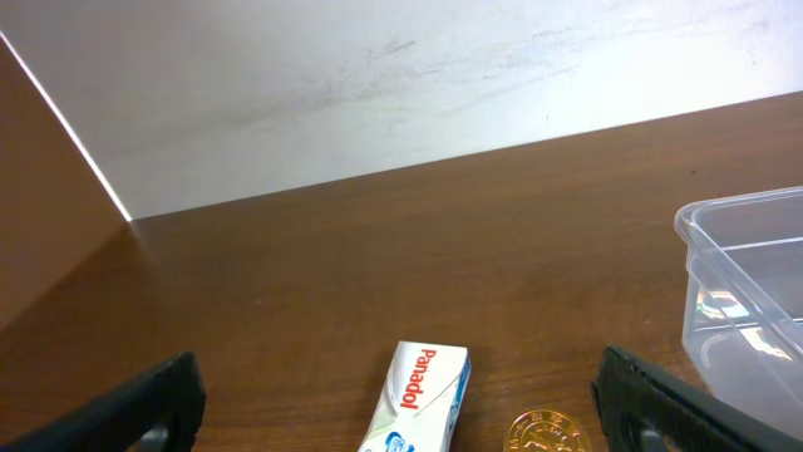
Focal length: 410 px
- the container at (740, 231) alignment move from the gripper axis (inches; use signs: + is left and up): [-7.6, -1.2]
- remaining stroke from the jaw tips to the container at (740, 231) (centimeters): 13.5
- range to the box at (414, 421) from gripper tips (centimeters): 15.7
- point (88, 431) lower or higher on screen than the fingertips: lower
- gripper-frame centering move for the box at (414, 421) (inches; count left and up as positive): [-0.3, -5.1]
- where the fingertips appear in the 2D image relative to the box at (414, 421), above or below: above
